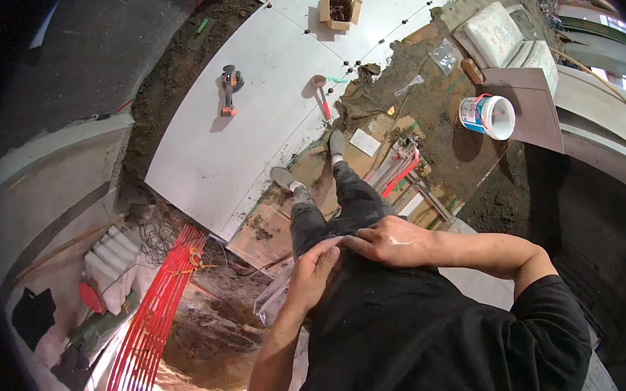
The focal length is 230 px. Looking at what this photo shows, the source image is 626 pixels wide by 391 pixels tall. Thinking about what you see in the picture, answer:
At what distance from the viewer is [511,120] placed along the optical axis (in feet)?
3.906

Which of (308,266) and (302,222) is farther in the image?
(302,222)

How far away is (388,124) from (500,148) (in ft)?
4.798

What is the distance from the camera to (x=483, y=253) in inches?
11.84

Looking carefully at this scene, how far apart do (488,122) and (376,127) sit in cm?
86.7

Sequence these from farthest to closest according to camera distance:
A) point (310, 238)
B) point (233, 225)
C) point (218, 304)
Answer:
point (218, 304)
point (233, 225)
point (310, 238)

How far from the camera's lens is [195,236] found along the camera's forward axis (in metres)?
1.746

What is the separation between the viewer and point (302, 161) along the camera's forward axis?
1.519 metres

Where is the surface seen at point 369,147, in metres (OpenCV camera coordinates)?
(0.383, -0.330, 1.488)

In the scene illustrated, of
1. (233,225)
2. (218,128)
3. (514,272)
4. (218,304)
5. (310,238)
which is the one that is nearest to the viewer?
(514,272)

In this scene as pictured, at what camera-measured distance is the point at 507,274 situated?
283mm

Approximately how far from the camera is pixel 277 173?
1.533 metres

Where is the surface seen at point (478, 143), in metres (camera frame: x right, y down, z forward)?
(1.546, -0.530, 1.683)

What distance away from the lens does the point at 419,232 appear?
346 millimetres

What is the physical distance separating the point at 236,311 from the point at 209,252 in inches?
33.26

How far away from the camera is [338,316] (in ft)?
1.065

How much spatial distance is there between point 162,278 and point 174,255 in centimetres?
30.0

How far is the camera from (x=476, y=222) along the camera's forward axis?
6.409 ft

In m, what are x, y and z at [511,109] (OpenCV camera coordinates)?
(1.513, -0.721, 1.149)

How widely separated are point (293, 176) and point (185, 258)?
1.221m

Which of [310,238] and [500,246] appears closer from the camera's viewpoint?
[500,246]

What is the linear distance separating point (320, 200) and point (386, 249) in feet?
4.308

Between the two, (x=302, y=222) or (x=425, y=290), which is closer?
(x=425, y=290)
